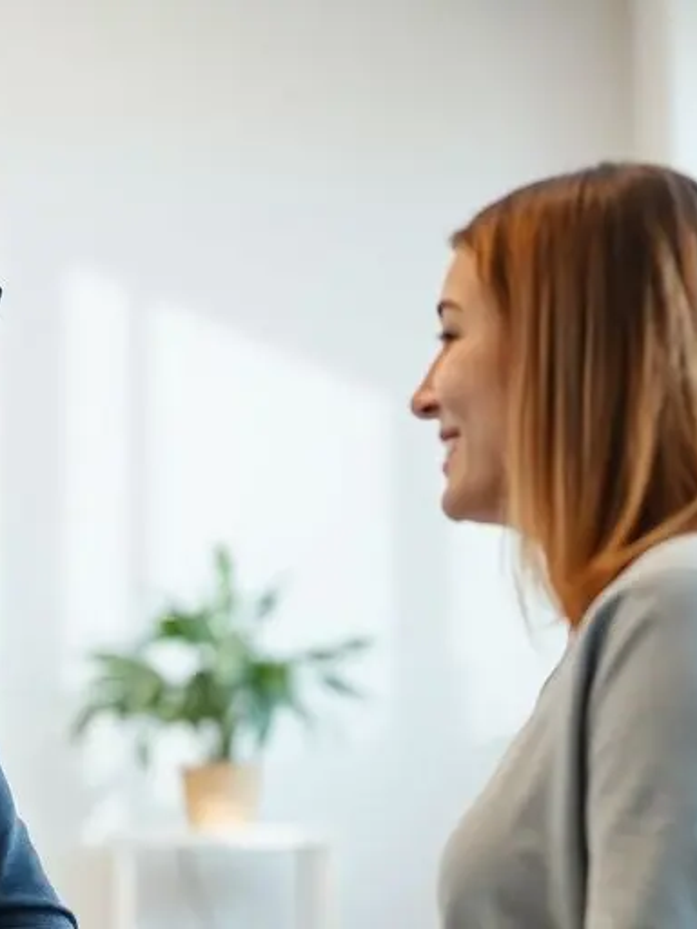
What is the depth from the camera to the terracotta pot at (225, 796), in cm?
450.8
